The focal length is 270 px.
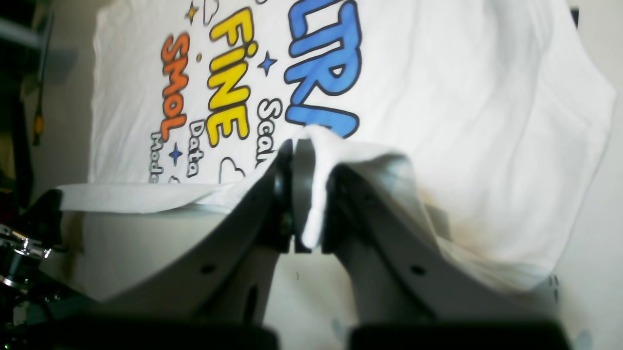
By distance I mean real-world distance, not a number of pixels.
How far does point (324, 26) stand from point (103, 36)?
541 millimetres

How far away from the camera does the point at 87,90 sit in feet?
1.86

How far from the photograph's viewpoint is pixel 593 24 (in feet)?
0.48

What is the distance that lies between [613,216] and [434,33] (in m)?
0.15

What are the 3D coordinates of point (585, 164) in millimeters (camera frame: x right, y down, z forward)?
(148, -6, 142)

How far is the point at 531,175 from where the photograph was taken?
0.15 m

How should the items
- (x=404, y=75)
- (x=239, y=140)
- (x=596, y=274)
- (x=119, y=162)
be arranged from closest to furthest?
(x=596, y=274)
(x=404, y=75)
(x=239, y=140)
(x=119, y=162)

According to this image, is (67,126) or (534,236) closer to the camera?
(534,236)

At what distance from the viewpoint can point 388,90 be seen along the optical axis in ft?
0.66

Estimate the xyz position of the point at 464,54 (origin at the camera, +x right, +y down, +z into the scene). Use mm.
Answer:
(100, -79, 174)

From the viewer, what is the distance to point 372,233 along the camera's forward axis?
2.73 inches

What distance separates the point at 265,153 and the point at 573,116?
23.0 cm

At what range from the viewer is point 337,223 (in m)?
0.10

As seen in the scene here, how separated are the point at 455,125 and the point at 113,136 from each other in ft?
1.82

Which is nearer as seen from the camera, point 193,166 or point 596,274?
point 596,274

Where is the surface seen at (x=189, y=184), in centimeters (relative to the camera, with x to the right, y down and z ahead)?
(-15.5, 1.1, 33.7)

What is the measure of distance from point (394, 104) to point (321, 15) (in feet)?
0.37

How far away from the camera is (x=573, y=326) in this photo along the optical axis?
5.67 inches

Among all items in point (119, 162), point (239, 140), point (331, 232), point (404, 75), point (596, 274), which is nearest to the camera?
point (331, 232)

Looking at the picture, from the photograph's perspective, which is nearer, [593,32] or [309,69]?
[593,32]

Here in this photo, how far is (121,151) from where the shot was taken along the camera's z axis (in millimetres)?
465

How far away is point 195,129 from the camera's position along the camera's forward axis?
344 mm

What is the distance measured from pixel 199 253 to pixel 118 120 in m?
0.54
